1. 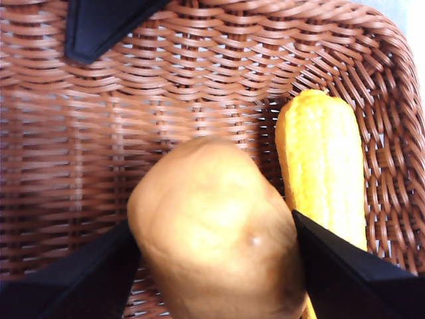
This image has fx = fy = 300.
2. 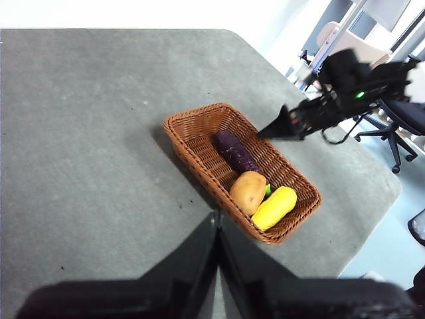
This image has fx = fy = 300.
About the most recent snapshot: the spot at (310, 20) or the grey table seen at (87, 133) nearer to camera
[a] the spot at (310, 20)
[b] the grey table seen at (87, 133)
b
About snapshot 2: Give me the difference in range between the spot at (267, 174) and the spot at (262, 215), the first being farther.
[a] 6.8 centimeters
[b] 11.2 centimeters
b
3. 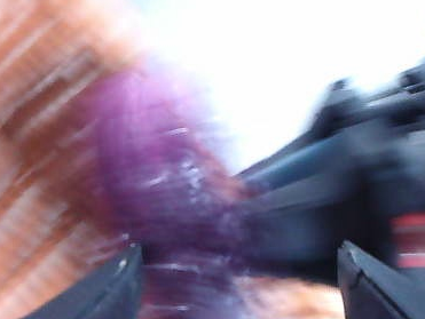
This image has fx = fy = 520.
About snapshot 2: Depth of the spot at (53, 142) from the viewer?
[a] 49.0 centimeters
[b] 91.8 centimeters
a
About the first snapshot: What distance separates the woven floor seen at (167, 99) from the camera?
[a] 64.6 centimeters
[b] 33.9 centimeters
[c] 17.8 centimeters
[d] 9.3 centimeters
c
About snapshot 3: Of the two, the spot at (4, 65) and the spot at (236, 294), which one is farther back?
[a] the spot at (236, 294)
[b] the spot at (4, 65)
b
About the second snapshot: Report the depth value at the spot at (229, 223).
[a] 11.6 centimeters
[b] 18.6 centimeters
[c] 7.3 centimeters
a
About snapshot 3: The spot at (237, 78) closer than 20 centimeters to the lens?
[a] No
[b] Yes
a
